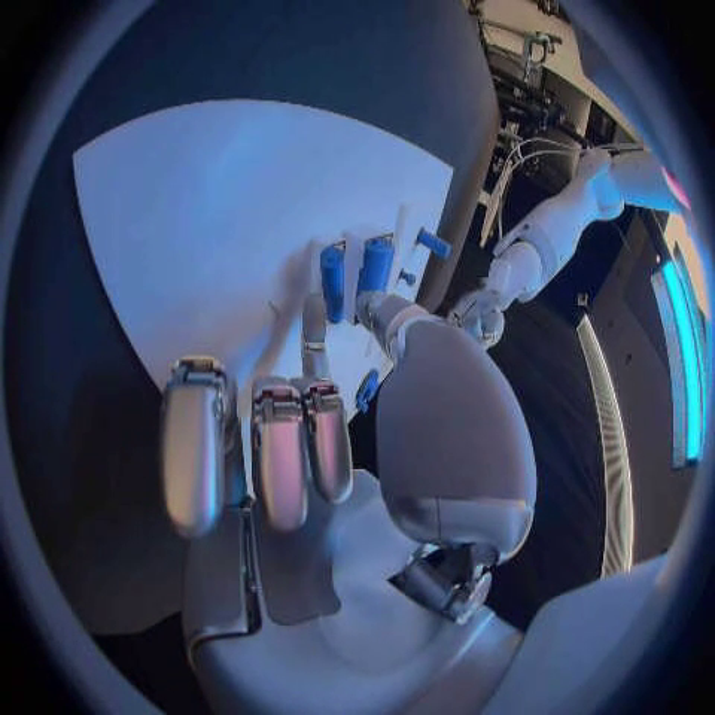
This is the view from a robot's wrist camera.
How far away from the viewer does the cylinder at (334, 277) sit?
Approximately 13 centimetres.

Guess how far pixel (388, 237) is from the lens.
About 16 centimetres.

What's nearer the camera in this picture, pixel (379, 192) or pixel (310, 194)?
Pixel (310, 194) is in front.

